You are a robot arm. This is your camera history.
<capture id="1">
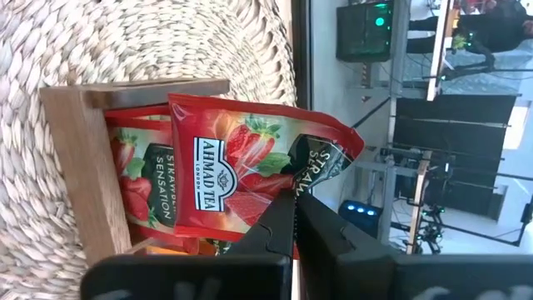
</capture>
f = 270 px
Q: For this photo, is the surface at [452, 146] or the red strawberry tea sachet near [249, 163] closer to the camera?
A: The red strawberry tea sachet near [249, 163]
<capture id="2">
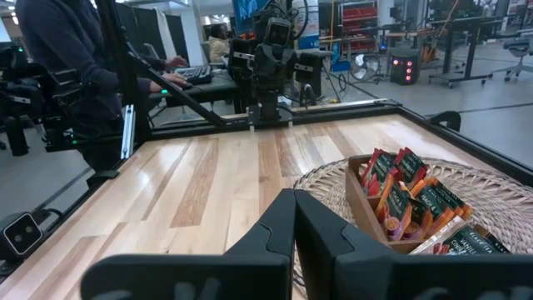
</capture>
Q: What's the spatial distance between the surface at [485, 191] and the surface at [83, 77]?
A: 0.97 m
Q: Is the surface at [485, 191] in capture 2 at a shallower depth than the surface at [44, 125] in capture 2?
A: Yes
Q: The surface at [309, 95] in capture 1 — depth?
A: 0.36 m
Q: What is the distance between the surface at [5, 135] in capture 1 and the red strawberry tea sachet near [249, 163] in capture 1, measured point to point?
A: 0.12 m
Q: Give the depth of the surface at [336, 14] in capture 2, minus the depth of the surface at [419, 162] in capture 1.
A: 1.48 m
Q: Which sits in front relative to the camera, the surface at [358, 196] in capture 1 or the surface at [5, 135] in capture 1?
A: The surface at [5, 135] in capture 1
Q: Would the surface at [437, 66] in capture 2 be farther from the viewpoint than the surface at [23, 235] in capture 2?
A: Yes
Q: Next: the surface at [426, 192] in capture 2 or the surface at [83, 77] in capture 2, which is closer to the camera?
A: The surface at [426, 192] in capture 2
